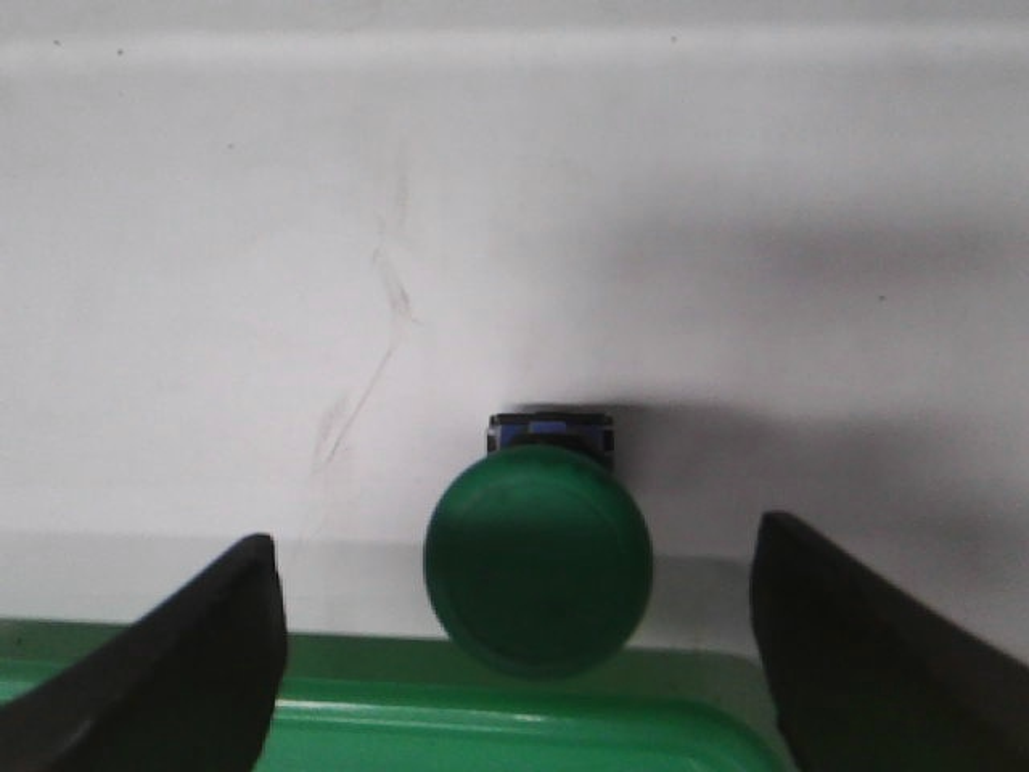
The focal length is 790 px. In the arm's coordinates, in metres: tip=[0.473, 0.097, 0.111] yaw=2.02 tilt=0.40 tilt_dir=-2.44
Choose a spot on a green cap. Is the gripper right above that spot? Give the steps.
Green cap: at (541, 557)
Spot straight below the gripper: (538, 561)
Gap right in the picture: about 0.001 m
Gap up in the picture: about 0.000 m
Picture right, in the arm's axes = (cos(yaw), sin(yaw)) = (cos(2.02), sin(2.02)) = (-0.434, 0.901)
Picture up, in the arm's axes = (-sin(yaw), cos(yaw)) = (-0.901, -0.434)
Move = gap right * picture right + gap up * picture up = 0.001 * (-0.434, 0.901) + 0.000 * (-0.901, -0.434) = (0.000, 0.001) m
Target = tip + move = (0.473, 0.097) + (0.000, 0.001) = (0.473, 0.098) m
Distance to move = sqrt(0.000^2 + 0.001^2) = 0.001 m
Lined up (within 0.02 m)? 0.001 < 0.02, so yes
